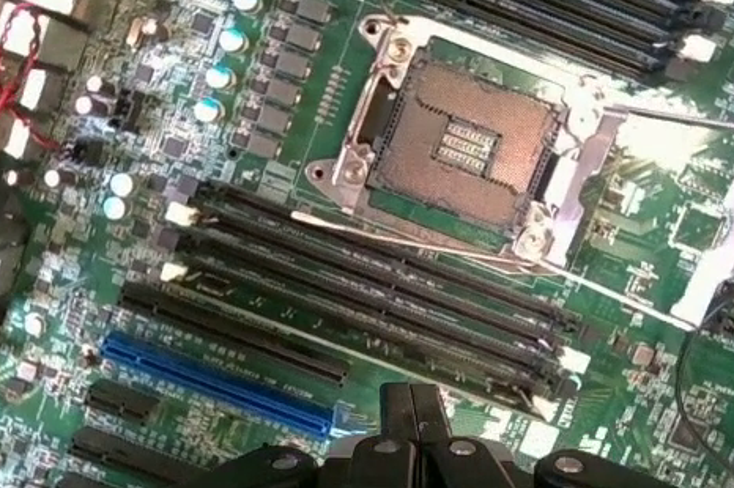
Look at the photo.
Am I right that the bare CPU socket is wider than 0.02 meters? Yes.
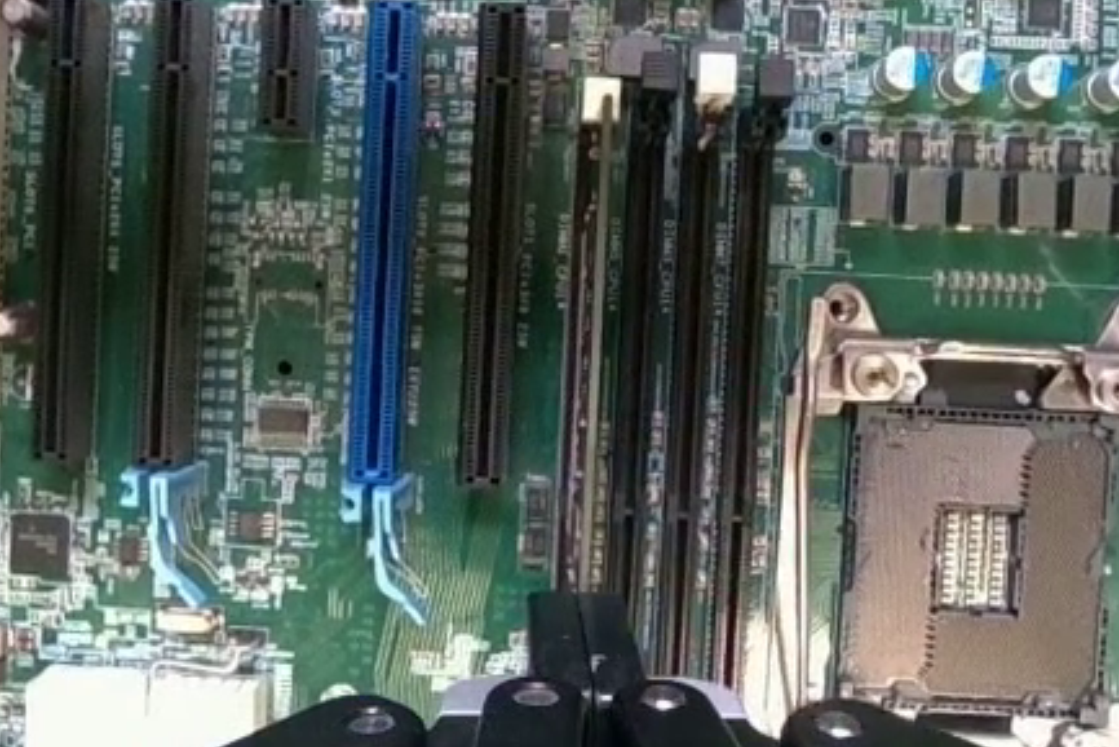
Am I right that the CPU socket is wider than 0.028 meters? Yes.
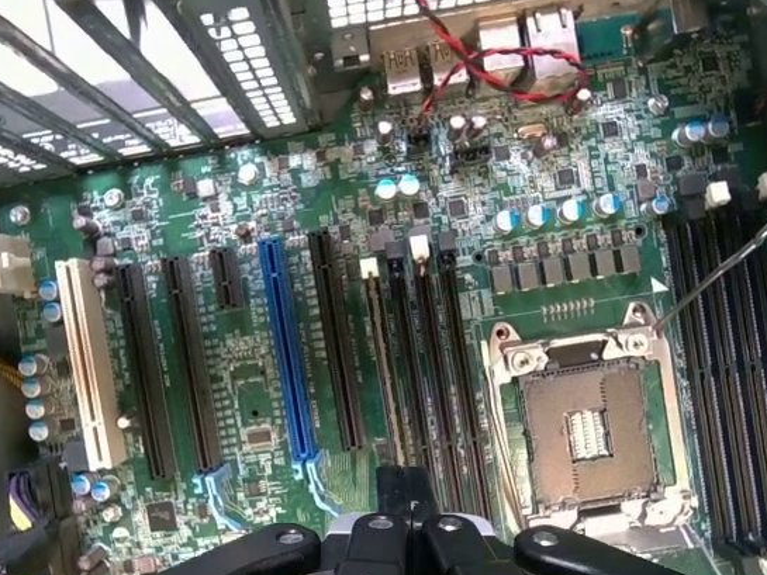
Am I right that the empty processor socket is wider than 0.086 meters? No.
